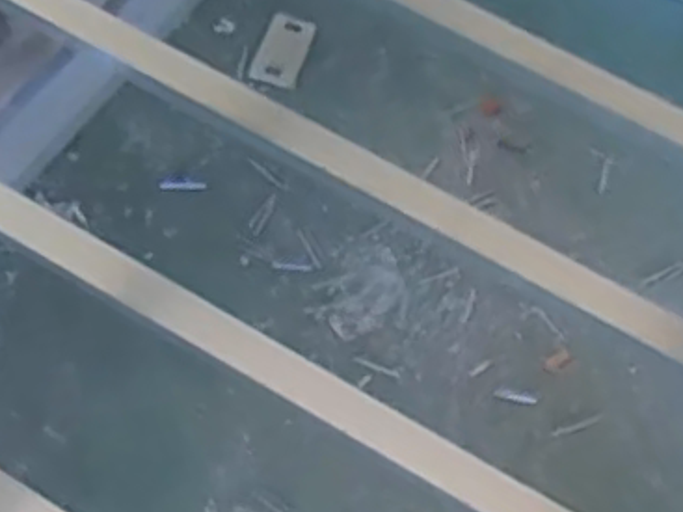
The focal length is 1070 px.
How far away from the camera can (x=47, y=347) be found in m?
1.05

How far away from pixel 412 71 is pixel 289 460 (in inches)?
18.03

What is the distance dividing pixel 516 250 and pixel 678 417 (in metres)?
0.49

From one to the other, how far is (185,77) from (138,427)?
1.548 feet

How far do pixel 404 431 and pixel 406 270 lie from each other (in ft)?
1.75

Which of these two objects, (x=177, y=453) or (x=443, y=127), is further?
(x=443, y=127)

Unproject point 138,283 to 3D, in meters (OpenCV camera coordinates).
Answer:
(-0.113, 0.016, 0.607)

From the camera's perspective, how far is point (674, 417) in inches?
40.42

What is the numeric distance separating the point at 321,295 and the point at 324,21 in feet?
1.08

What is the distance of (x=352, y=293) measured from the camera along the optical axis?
111.7 centimetres

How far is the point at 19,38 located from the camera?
2.482 feet

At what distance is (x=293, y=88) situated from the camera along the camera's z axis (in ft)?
4.02

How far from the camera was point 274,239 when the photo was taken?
1108mm

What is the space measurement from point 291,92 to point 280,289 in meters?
0.23

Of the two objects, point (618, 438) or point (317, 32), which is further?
point (317, 32)

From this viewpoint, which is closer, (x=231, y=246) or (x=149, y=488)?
(x=149, y=488)

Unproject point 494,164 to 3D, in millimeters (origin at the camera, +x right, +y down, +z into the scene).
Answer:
(169, -101, 1178)

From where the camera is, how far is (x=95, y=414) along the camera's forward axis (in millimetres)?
1048

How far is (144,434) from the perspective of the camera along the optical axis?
3.411 ft

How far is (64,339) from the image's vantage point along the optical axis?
1.05 meters

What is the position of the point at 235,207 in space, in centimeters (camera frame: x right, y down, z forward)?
(-11.3, -5.2, 115.7)
